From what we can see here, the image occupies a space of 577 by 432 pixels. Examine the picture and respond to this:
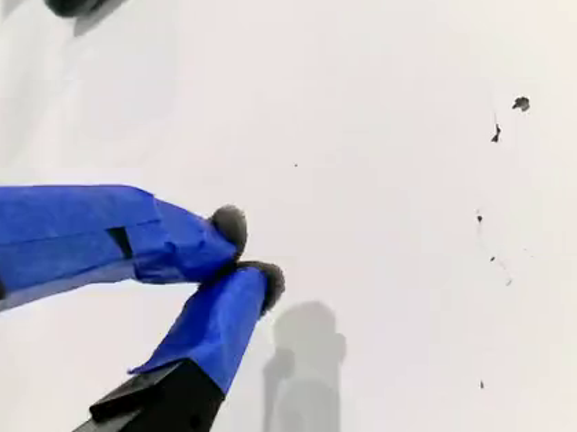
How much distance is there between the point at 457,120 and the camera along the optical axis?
6.23 inches

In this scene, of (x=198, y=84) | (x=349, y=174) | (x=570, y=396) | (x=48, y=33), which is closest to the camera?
(x=570, y=396)

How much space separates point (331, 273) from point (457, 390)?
47mm

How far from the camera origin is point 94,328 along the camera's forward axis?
229mm

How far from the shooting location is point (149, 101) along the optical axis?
0.847 feet

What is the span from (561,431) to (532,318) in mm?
22

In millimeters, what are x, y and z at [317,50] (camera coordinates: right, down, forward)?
(10, -55, 204)

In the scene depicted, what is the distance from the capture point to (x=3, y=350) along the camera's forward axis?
0.253 m

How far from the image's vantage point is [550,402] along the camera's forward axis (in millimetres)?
120

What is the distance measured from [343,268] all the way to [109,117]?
0.496 ft

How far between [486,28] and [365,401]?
101 mm

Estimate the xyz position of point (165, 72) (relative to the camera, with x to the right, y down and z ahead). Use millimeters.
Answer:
(-51, -59, 258)

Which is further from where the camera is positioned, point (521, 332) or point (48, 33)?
point (48, 33)

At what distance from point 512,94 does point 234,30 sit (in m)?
0.124

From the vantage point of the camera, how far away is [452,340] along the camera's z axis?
0.452 ft

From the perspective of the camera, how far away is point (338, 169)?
179 millimetres

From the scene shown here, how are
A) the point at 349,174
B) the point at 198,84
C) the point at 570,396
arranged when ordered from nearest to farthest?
the point at 570,396
the point at 349,174
the point at 198,84

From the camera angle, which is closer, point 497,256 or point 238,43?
point 497,256

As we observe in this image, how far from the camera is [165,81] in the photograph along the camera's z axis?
0.840ft

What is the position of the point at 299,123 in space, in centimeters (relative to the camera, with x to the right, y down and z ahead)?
(0.4, -3.0, 19.7)

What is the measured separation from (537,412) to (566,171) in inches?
2.03

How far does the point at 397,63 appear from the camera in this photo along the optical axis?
17.9 cm

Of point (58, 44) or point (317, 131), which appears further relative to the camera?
point (58, 44)
